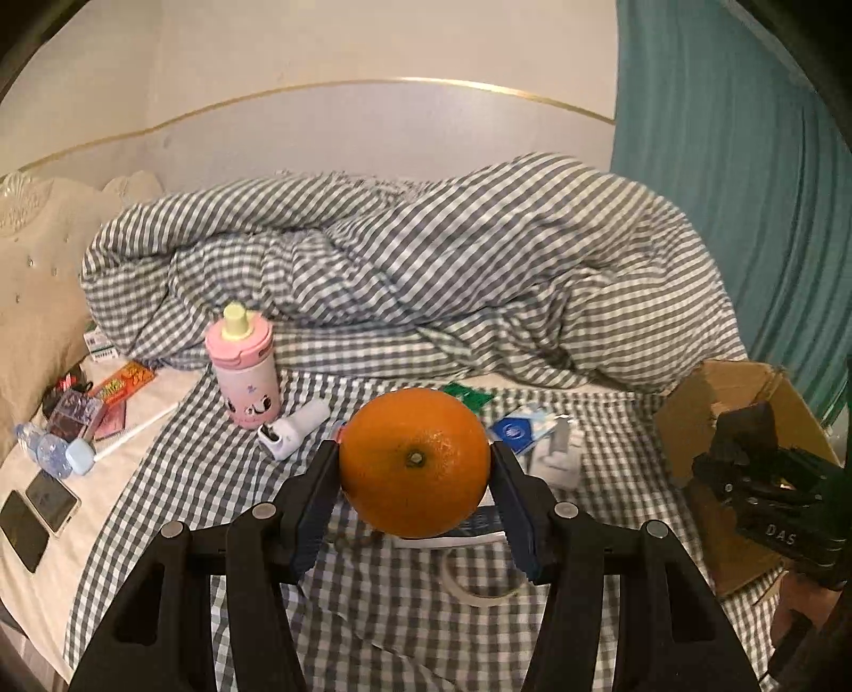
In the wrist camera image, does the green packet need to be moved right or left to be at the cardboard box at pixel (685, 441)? right
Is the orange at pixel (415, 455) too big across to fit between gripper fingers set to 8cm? nope
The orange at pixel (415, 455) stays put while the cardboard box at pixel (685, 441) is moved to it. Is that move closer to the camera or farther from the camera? closer
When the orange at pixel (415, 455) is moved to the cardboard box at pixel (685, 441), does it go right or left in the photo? right
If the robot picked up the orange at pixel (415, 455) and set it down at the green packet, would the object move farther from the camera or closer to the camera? farther
